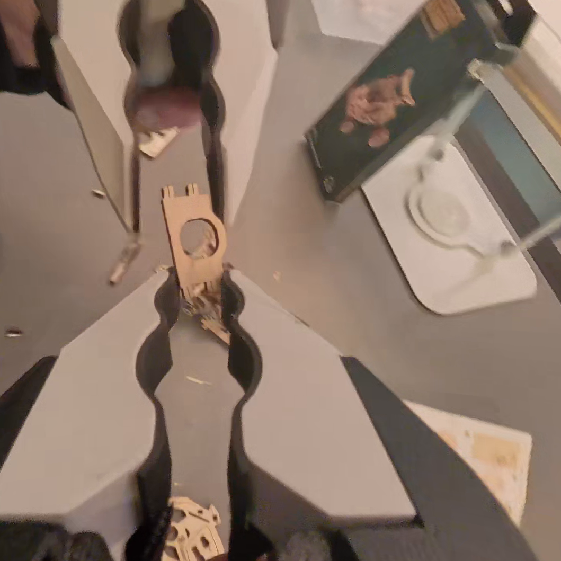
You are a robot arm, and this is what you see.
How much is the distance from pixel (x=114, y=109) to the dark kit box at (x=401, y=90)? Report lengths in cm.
33.5 centimeters.
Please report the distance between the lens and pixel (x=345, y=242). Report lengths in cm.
46.1 centimeters.
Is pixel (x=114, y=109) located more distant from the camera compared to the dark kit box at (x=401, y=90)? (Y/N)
N.
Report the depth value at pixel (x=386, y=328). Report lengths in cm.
42.6 centimeters.
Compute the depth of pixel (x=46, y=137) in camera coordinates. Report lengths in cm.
37.8 centimeters.
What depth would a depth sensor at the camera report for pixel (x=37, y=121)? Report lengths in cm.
38.3 centimeters.
